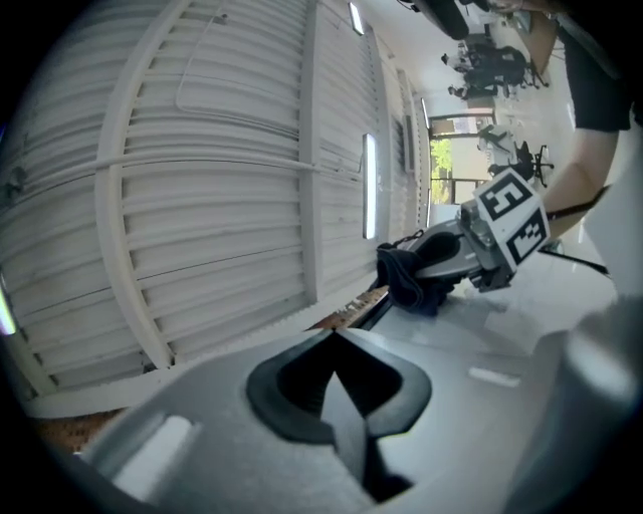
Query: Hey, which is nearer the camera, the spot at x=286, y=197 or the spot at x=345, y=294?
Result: The spot at x=286, y=197.
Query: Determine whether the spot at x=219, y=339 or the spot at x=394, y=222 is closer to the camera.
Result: The spot at x=219, y=339.
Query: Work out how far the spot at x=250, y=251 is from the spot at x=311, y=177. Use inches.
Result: 30.0 in.
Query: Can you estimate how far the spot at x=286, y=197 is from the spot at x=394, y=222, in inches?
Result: 97.5 in.
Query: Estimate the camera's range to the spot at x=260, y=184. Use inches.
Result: 41.3 in.
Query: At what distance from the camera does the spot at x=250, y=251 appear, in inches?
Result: 43.2 in.
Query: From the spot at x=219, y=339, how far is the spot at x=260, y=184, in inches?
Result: 50.8 in.
